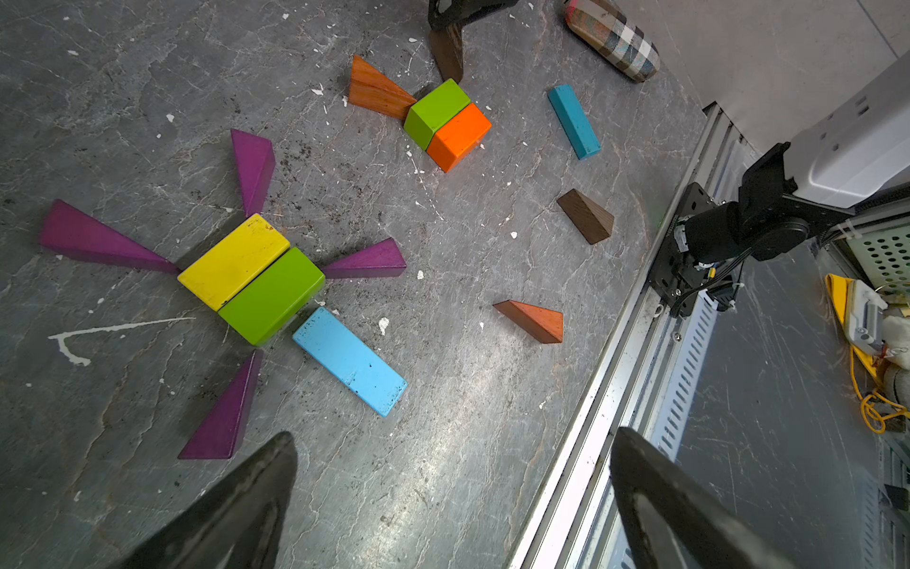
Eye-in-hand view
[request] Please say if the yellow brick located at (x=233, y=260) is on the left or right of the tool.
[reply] left
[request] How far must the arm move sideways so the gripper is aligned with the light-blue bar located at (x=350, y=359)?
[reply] left: 2.9 in
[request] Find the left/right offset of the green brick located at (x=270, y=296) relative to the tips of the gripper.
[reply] left: 4.7 in
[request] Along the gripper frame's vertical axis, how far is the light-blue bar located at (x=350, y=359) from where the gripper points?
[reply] down: 2.7 in
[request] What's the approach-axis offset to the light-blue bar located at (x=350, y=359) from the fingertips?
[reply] approximately 4.6 in
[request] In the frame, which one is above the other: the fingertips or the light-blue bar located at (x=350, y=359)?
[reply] the light-blue bar located at (x=350, y=359)
